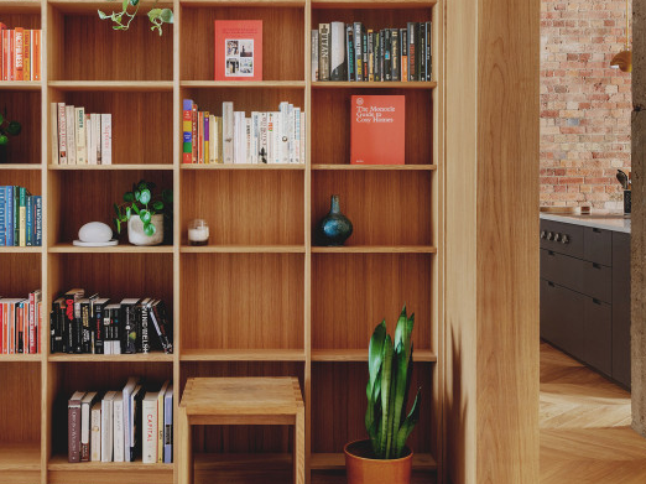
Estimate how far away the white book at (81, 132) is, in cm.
326.2
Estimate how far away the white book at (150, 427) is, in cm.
321.5
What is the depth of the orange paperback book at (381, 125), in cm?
333.2
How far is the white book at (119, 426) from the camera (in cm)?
321.9
